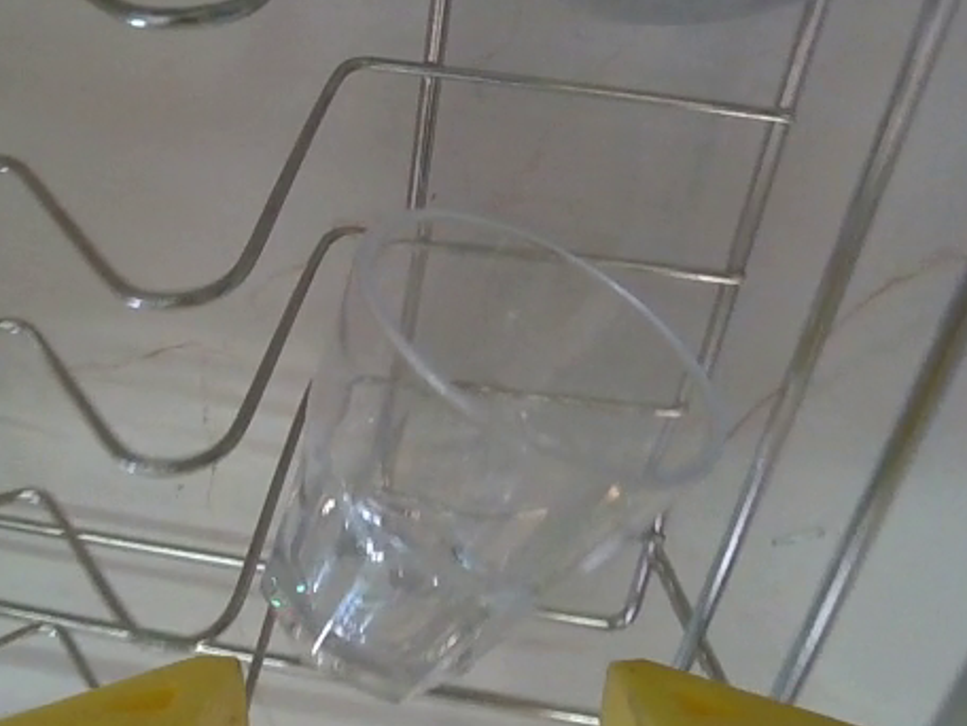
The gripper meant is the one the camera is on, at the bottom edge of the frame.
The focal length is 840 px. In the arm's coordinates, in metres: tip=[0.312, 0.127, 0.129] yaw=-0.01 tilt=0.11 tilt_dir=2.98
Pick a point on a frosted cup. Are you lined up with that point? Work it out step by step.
Frosted cup: pixel (535, 389)
Where the gripper would land: (473, 331)
Error right in the image ≈ 0.016 m
Error up in the image ≈ -0.014 m
Image right, in the arm's axes = (cos(yaw), sin(yaw)) = (cos(-0.01), sin(-0.01)) = (1.000, -0.010)
Image up, in the arm's axes = (-sin(yaw), cos(yaw)) = (0.010, 1.000)
Move = error right · image right + error up · image up = 0.016 · (1.000, -0.010) + (-0.014) · (0.010, 1.000) = (0.016, -0.014) m
Goal = tip + move = (0.312, 0.127) + (0.016, -0.014) = (0.328, 0.113) m
Distance to move = √(0.016² + (-0.014)²) = 0.021 m
Lined up (within 0.02 m)? 0.021 ≥ 0.02, so no
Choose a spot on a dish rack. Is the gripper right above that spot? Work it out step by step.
Dish rack: pixel (26, 510)
Where the gripper would land: (473, 331)
Error right in the image ≈ -0.126 m
Error up in the image ≈ -0.062 m
Image right, in the arm's axes = (cos(yaw), sin(yaw)) = (cos(-0.01), sin(-0.01)) = (1.000, -0.010)
Image up, in the arm's axes = (-sin(yaw), cos(yaw)) = (0.010, 1.000)
Move = error right · image right + error up · image up = -0.126 · (1.000, -0.010) + (-0.062) · (0.010, 1.000) = (-0.127, -0.061) m
Goal = tip + move = (0.312, 0.127) + (-0.127, -0.061) = (0.185, 0.066) m
Distance to move = √((-0.127)² + (-0.061)²) = 0.141 m
Lined up (within 0.02 m)? 0.141 ≥ 0.02, so no
